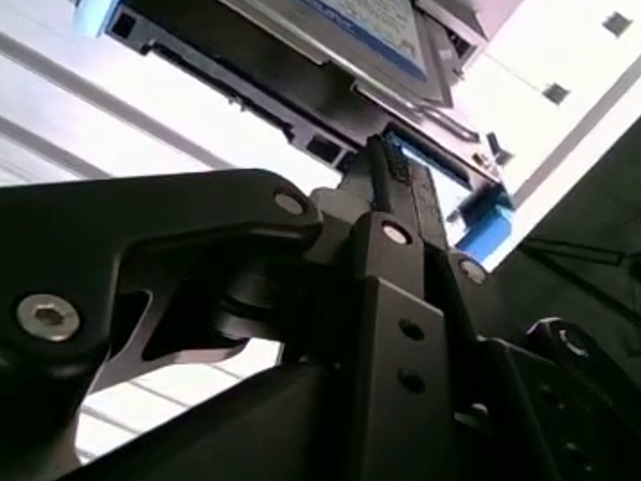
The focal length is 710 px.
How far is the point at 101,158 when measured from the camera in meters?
0.35

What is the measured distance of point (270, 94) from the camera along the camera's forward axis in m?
0.17

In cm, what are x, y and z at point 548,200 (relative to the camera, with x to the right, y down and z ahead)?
(11.7, -2.1, 36.0)

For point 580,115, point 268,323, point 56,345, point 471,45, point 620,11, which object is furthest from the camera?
point 580,115

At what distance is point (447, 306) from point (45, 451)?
64 mm

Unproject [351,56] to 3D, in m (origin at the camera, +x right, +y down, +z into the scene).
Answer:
(0.008, -0.045, 0.174)

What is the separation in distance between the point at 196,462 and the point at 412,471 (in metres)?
0.02

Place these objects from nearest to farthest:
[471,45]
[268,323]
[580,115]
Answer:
[268,323] < [471,45] < [580,115]

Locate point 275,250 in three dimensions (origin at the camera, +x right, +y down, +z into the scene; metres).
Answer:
(-0.007, 0.001, 0.109)

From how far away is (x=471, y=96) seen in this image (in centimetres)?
33.0

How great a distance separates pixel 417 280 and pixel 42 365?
5.8cm

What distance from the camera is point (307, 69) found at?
0.17 m

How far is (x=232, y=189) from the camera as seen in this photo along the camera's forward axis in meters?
0.11

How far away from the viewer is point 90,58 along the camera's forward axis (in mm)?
324

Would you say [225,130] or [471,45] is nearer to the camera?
[471,45]

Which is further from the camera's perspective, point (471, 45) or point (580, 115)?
point (580, 115)

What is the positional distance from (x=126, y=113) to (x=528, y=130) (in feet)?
0.63

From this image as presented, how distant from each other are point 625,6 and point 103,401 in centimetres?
36.4

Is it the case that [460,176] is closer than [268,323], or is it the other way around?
[268,323]

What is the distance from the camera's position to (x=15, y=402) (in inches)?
2.81

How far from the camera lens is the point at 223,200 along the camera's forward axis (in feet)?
0.35

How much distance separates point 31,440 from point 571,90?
1.006 feet

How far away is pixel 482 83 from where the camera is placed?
32.6cm
